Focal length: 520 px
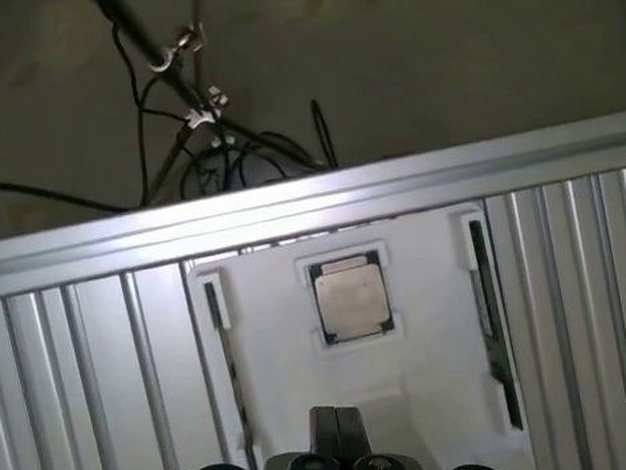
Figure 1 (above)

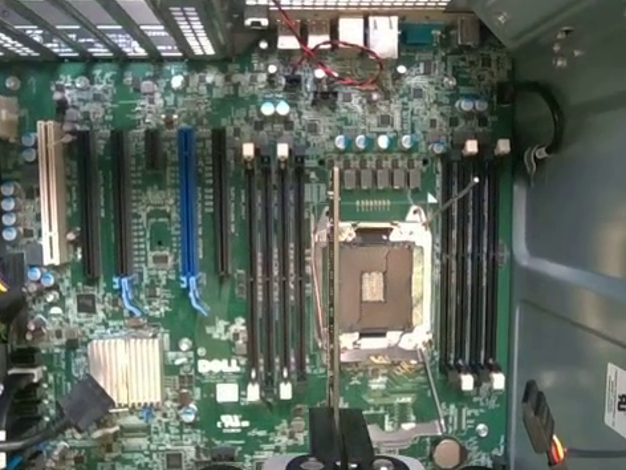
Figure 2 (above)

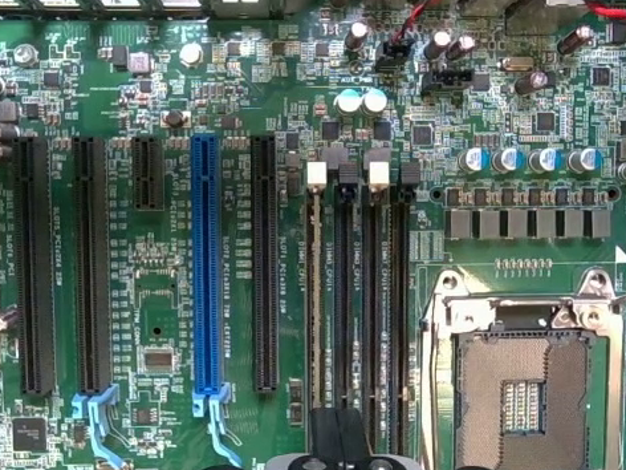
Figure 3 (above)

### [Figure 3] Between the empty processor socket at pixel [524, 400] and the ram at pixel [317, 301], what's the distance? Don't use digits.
Three inches

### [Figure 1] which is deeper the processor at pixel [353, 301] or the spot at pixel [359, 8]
The spot at pixel [359, 8]

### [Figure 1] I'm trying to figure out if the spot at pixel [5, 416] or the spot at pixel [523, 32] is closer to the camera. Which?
The spot at pixel [5, 416]

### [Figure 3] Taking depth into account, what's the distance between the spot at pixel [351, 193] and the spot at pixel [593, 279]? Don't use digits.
Four inches

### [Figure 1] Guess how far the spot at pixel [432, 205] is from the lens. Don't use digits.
Fourteen inches

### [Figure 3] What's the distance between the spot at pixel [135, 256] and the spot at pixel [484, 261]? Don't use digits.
Five inches

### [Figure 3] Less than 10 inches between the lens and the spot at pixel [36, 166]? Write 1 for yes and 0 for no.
1

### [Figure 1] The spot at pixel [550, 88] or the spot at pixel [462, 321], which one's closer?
The spot at pixel [462, 321]

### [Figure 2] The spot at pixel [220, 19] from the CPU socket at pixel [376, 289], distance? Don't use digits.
Seven inches

